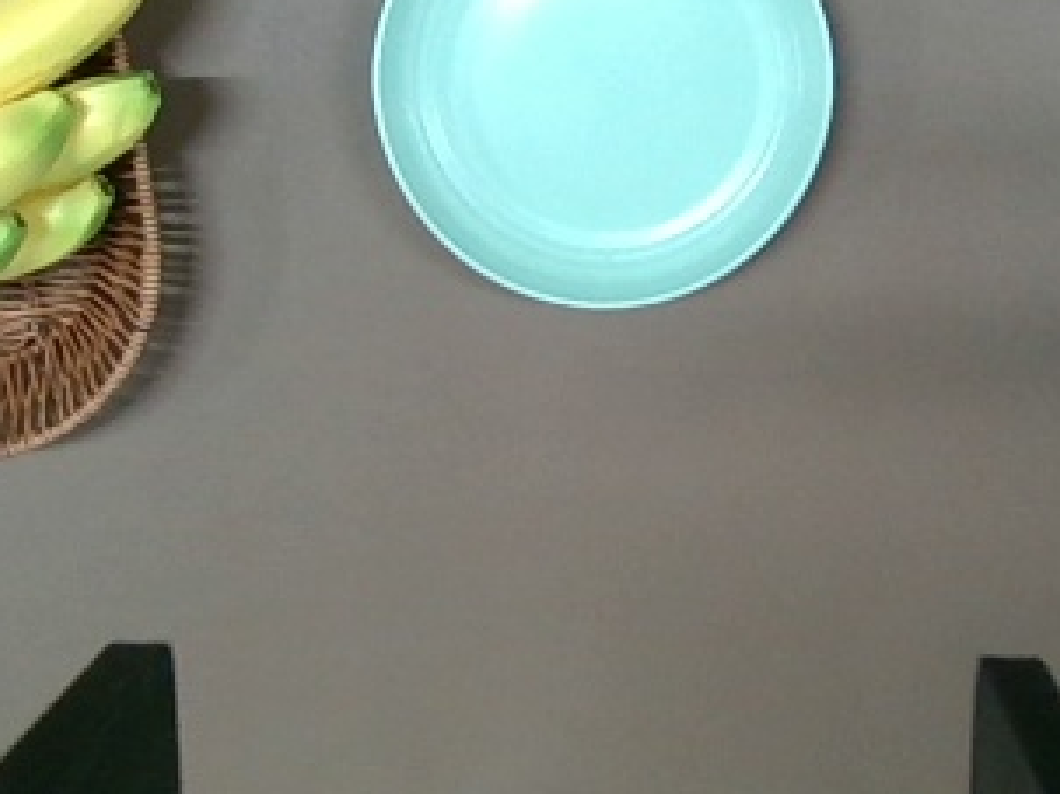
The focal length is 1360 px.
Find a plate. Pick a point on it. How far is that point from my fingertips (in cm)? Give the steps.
Where the fingertips would meet: at (576, 733), depth ≈ 16.4 cm
Plate: at (606, 78), depth ≈ 60.3 cm
Forward = object depth - fingertip depth = 60.3 - 16.4 = 43.9 cm
Right of the fingertips ≈ -1.4 cm
Down from the fingertips ≈ -12.5 cm
Distance = √(forward² + right² + down²) = √(43.9² + (-1.4)² + (-12.5)²) = 45.7 cm
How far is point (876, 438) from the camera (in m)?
0.640
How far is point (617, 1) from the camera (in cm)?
59.7
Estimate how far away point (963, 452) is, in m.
0.641
